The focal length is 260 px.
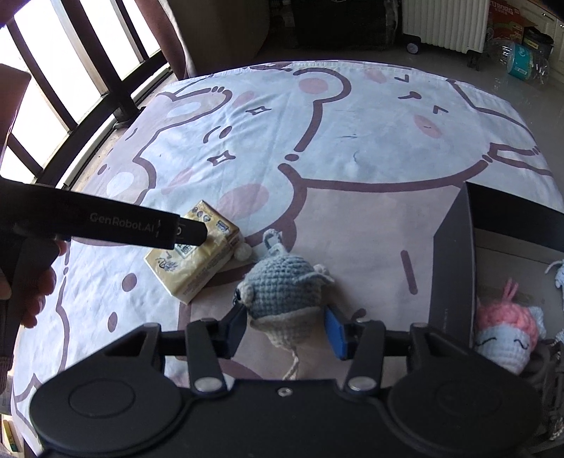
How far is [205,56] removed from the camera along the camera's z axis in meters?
0.48

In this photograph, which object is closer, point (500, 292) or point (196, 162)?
point (500, 292)

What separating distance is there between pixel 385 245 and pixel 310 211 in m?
0.07

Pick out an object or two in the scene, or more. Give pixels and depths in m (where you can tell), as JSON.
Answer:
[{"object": "pack", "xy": [197, 267], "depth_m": 0.172}, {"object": "black box", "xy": [451, 267], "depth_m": 0.134}, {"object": "radiator", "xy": [444, 25]}]

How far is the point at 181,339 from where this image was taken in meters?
0.09

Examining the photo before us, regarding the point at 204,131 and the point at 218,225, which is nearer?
the point at 218,225

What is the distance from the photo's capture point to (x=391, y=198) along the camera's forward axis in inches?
8.15

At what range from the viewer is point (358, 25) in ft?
2.15

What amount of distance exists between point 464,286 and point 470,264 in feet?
0.04

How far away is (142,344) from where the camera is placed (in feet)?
0.24

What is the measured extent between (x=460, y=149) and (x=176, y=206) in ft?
0.99

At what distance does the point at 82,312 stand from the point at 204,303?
0.12 metres

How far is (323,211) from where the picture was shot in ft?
0.69

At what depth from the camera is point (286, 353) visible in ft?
0.51

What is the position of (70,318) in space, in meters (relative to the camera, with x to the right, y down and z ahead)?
(-0.193, 0.064, 0.165)

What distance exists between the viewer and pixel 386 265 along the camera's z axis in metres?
0.18

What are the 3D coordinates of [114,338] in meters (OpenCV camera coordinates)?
(-0.131, 0.070, 0.157)

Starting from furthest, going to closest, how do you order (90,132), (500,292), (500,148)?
1. (90,132)
2. (500,148)
3. (500,292)
